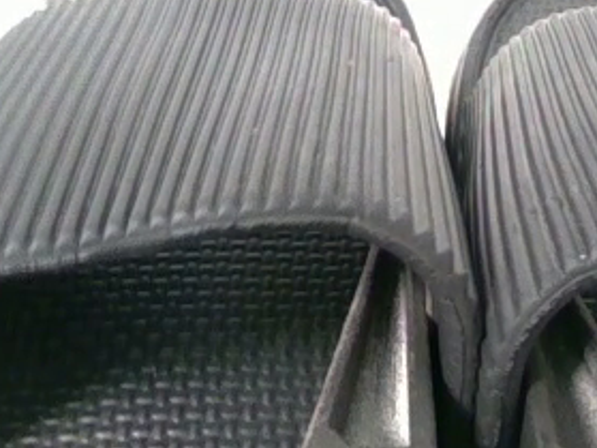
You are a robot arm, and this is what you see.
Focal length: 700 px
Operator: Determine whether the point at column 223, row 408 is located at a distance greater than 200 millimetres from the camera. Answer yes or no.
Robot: no
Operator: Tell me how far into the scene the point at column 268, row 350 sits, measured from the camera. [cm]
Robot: About 12.6 centimetres.
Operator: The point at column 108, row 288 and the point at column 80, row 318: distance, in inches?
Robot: Somewhere around 0.3 inches.
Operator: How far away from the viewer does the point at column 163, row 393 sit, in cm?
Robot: Looks like 12.4 centimetres.
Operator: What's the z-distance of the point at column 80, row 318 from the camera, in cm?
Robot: I'd say 13.4 centimetres.
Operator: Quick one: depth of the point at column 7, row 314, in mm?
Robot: About 134 millimetres from the camera.
